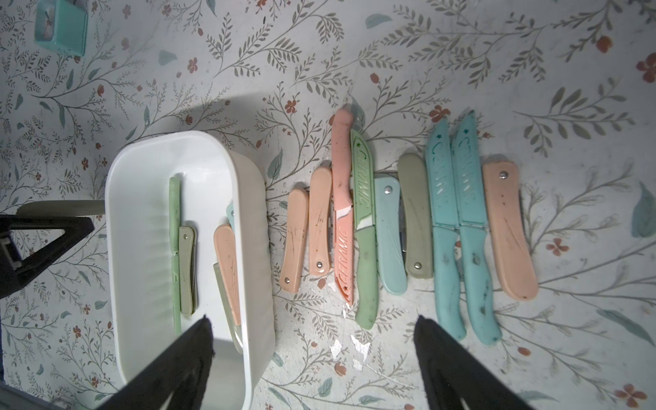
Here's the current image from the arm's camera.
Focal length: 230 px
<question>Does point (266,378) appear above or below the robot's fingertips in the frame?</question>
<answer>below</answer>
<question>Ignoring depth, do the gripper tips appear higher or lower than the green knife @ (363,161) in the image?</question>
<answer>lower</answer>
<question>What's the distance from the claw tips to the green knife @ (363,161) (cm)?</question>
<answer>about 14.9 centimeters</answer>
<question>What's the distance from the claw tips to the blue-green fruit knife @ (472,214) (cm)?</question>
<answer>about 15.5 centimeters</answer>
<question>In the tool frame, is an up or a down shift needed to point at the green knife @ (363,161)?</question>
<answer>up</answer>
